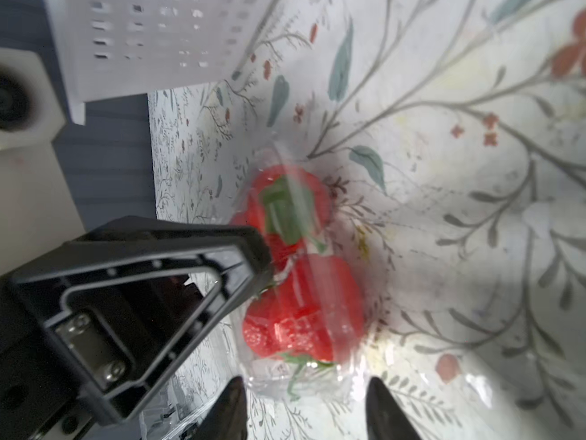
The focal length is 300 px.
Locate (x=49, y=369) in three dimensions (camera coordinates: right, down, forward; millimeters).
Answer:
(-84, 48, 108)

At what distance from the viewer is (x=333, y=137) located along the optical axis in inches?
5.63

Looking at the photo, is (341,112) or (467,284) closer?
(467,284)

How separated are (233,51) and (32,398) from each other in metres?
0.19

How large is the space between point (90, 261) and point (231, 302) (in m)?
0.05

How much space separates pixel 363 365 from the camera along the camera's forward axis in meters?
0.14

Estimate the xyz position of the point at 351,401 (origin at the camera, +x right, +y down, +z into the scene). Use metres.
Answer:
(0.029, 0.083, 0.145)

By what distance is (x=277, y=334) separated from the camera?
4.69 inches

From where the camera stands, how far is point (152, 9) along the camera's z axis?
5.75 inches

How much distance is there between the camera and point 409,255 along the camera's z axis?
0.361ft

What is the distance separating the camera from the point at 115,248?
0.11m

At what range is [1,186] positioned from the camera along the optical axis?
117 millimetres

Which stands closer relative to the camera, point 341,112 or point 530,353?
point 530,353

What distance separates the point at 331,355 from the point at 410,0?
0.402 ft

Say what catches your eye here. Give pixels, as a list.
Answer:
- clear container [312, 383]

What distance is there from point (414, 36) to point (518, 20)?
33mm

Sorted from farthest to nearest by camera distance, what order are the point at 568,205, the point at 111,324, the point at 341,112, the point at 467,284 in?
1. the point at 341,112
2. the point at 111,324
3. the point at 467,284
4. the point at 568,205

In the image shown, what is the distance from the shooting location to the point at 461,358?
0.312ft
